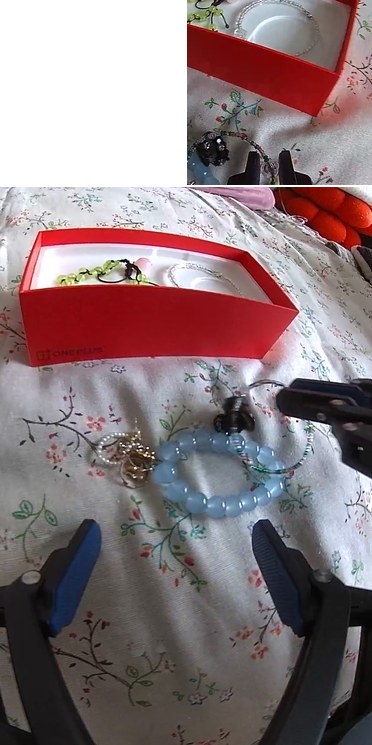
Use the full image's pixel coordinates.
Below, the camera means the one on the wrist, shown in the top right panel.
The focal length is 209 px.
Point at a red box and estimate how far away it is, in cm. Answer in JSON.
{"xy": [255, 69], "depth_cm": 13.2}
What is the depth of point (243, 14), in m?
0.150
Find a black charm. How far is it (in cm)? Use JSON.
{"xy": [213, 152], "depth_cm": 13.4}
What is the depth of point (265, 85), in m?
0.144
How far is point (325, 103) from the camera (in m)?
0.161
